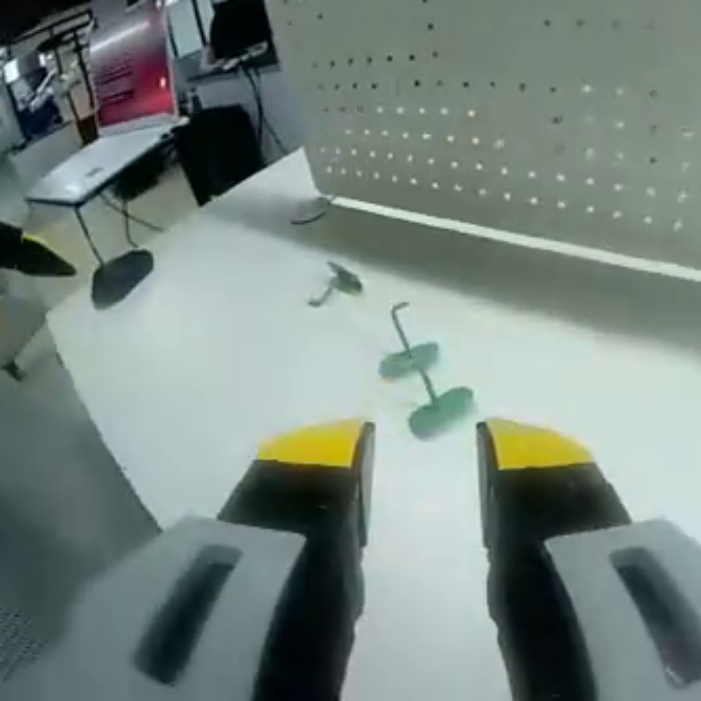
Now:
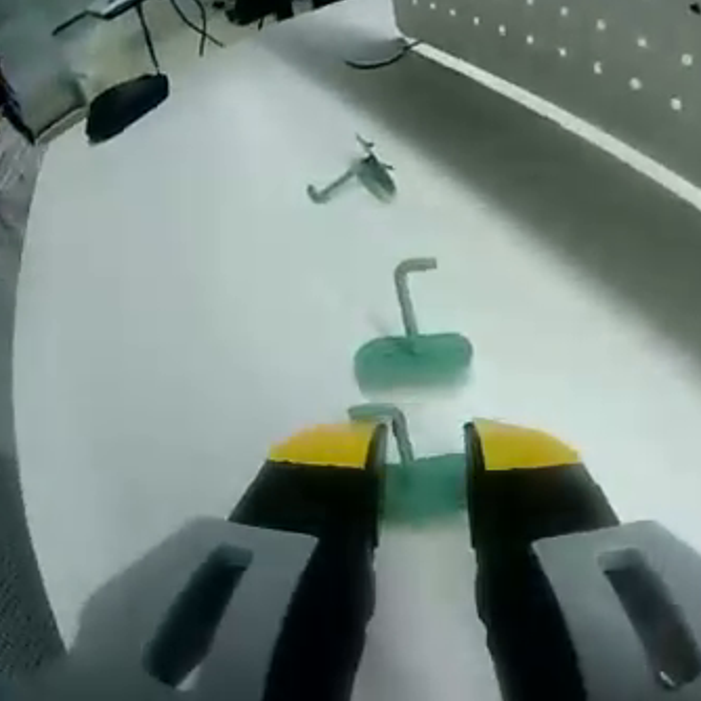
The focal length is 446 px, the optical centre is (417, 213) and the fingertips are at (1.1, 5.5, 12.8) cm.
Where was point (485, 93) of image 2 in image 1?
[402, 224]
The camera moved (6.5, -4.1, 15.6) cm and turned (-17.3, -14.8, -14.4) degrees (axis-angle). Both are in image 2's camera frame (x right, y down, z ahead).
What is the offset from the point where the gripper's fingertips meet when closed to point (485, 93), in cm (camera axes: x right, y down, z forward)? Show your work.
In image 1: (402, 224)
Lens distortion: too large to triangulate
Depth by eye ≈ 30.6 cm
Right of the camera ≈ 4.8 cm
Down from the camera ≈ -8.5 cm
Offset = (right, down, depth) - fingertips = (4.8, -8.5, 30.6) - (1.1, 5.5, 12.8) = (3.7, -14.0, 17.8) cm
Between the fingers? no
